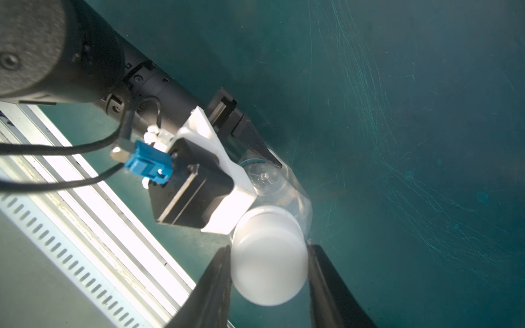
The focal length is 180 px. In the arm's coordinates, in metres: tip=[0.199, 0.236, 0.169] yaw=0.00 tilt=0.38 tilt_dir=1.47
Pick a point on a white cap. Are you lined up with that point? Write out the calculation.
White cap: at (268, 263)
Where the gripper would land: (263, 258)
Gap right in the picture ≈ 0.001 m
Gap up in the picture ≈ 0.004 m
Picture right, in the arm's axes = (cos(yaw), sin(yaw)) = (cos(0.00), sin(0.00)) = (1.000, 0.000)
Picture up, in the arm's axes = (-sin(yaw), cos(yaw)) = (0.000, 1.000)
Move = gap right · picture right + gap up · picture up = 0.001 · (1.000, 0.000) + 0.004 · (0.000, 1.000) = (0.001, 0.004) m
New position = tip + move = (0.199, 0.236) + (0.001, 0.004) = (0.200, 0.240) m
Distance to move = √(0.001² + 0.004²) = 0.004 m
Lined up (within 0.02 m)? 0.004 < 0.02, so yes
